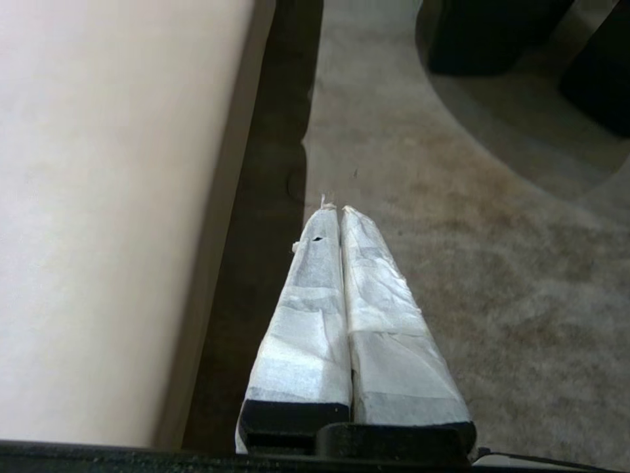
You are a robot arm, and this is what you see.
Let me know whether the point at column 4, row 307 is farther from the camera than 10cm.
yes
Let me know whether the point at column 377, row 95 is farther from the camera than 200cm.
no
Let me know whether the point at column 371, row 77 is farther from the camera than 80cm.
yes
Let me know whether the point at column 22, row 123 is farther from the camera than 45cm.
no
Let me know whether the point at column 466, row 144 is farther from the camera than 50cm.
yes
